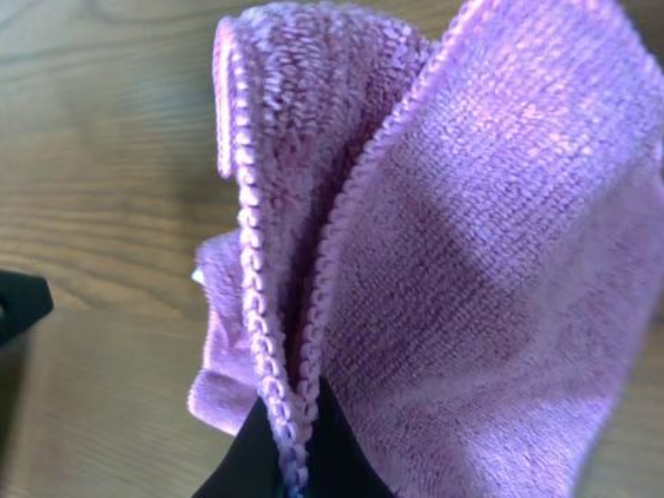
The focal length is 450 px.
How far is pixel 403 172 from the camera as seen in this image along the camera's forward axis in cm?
12.5

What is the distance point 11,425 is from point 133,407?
12.7cm

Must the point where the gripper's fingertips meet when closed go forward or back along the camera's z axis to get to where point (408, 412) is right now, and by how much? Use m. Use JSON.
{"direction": "forward", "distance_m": 0.041}

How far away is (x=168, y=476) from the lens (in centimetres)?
24.0

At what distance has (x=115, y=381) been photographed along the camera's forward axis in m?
0.270

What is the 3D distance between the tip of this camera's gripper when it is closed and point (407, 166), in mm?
71

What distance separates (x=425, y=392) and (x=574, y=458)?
0.205 feet

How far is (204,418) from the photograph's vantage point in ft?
0.695

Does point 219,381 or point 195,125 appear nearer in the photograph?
point 219,381

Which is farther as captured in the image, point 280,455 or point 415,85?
point 415,85

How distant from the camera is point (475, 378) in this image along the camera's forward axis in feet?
0.453

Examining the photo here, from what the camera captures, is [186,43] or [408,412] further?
[186,43]

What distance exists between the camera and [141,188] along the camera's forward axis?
0.290m

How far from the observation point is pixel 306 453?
68mm

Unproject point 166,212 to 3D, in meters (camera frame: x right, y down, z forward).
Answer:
(-0.105, -0.023, 0.277)

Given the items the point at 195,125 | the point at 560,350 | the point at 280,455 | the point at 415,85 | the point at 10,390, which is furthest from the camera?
the point at 10,390

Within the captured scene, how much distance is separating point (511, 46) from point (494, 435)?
0.116 metres

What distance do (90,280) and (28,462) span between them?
13.3 cm

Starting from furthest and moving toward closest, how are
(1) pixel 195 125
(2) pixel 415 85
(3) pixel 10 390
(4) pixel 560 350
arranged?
1. (3) pixel 10 390
2. (1) pixel 195 125
3. (4) pixel 560 350
4. (2) pixel 415 85

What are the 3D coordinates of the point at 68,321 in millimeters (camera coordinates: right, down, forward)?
(-185, 51, 298)

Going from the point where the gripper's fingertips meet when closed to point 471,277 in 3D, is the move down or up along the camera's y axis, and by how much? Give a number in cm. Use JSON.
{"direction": "up", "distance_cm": 2.6}

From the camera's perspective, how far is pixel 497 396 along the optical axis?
0.144 m

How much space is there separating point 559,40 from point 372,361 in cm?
10.1

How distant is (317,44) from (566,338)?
11.3cm

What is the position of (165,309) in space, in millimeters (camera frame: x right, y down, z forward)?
(-101, 36, 262)

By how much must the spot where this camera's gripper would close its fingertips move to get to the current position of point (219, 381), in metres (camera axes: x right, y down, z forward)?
(-0.045, 0.029, 0.115)

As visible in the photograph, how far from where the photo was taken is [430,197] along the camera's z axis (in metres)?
0.128
